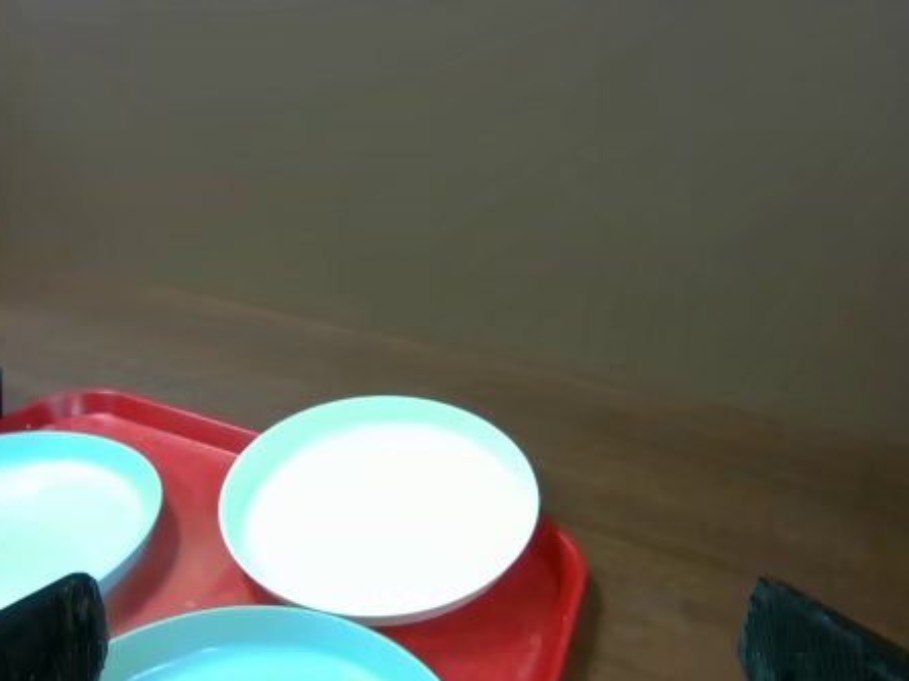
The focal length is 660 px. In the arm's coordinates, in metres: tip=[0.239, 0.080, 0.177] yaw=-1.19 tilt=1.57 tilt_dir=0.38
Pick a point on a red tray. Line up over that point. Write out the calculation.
Red tray: pixel (492, 645)
Where the gripper would land: below the image
Gap right in the image ≈ 0.045 m
Gap up in the image ≈ 0.165 m
Image right, in the arm's axes = (cos(yaw), sin(yaw)) = (cos(-1.19), sin(-1.19)) = (0.372, -0.928)
Image up, in the arm's axes = (-sin(yaw), cos(yaw)) = (0.928, 0.372)
Move = gap right · image right + gap up · image up = 0.045 · (0.372, -0.928) + 0.165 · (0.928, 0.372) = (0.170, 0.020) m
New position = tip + move = (0.239, 0.080) + (0.170, 0.020) = (0.409, 0.100) m
Length of the move = √(0.170² + 0.020²) = 0.171 m
Lined up before the move (within 0.02 m)? 0.171 ≥ 0.02, so no
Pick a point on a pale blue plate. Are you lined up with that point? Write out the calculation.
Pale blue plate: pixel (210, 663)
Where the gripper would land: below the image
Gap right in the image ≈ -0.086 m
Gap up in the image ≈ 0.144 m
Image right, in the arm's axes = (cos(yaw), sin(yaw)) = (cos(-1.19), sin(-1.19)) = (0.372, -0.928)
Image up, in the arm's axes = (-sin(yaw), cos(yaw)) = (0.928, 0.372)
Move = gap right · image right + gap up · image up = -0.086 · (0.372, -0.928) + 0.144 · (0.928, 0.372) = (0.102, 0.133) m
New position = tip + move = (0.239, 0.080) + (0.102, 0.133) = (0.341, 0.213) m
Length of the move = √(0.102² + 0.133²) = 0.168 m
Lined up (within 0.02 m)? 0.168 ≥ 0.02, so no
